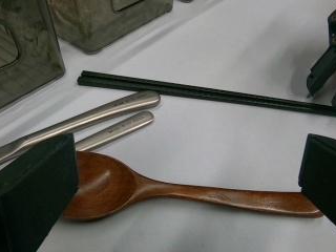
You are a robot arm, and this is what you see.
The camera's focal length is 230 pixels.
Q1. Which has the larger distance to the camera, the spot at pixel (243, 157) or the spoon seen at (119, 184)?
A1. It would be the spot at pixel (243, 157).

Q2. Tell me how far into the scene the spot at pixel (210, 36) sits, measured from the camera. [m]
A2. Roughly 0.280 m.

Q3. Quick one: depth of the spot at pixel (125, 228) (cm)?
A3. 13.1 cm.

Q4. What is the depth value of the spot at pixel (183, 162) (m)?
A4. Somewhere near 0.163 m.

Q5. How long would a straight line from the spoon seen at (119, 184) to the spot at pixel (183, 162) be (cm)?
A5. I'd say 4.9 cm.

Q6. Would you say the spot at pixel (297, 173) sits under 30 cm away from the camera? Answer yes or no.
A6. Yes.

